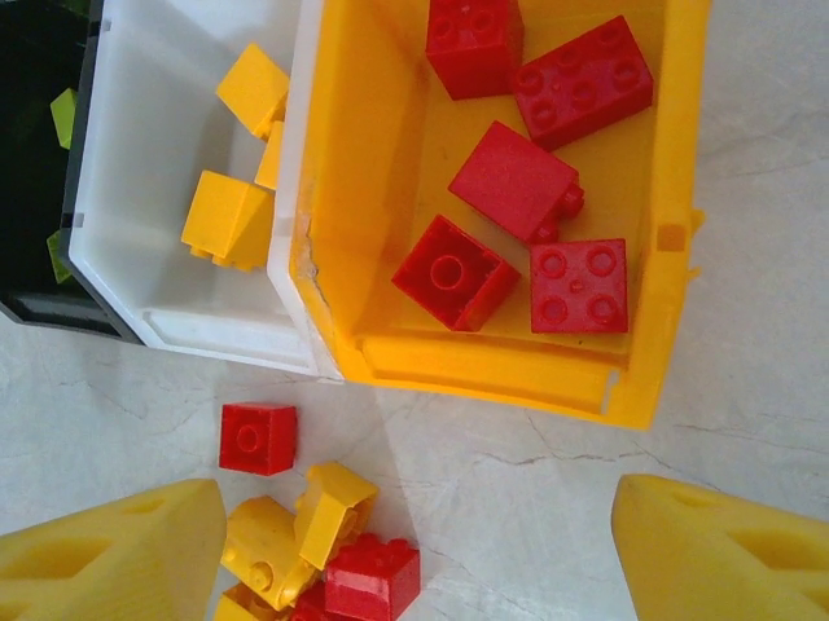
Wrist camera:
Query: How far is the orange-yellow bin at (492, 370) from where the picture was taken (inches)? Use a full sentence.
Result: From where the picture was taken, the orange-yellow bin at (492, 370) is about 7 in away.
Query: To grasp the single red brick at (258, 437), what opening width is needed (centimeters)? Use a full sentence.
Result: From the image, the width of the single red brick at (258, 437) is estimated at 4 cm.
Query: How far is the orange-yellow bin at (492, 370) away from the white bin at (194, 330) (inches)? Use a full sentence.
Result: The direct distance between the orange-yellow bin at (492, 370) and the white bin at (194, 330) works out to 6 in.
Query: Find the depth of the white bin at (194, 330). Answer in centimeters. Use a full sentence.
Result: The depth of the white bin at (194, 330) is 24 cm.
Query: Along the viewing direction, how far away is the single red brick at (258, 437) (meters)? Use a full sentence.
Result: The single red brick at (258, 437) lies at roughly 0.24 m from the camera.
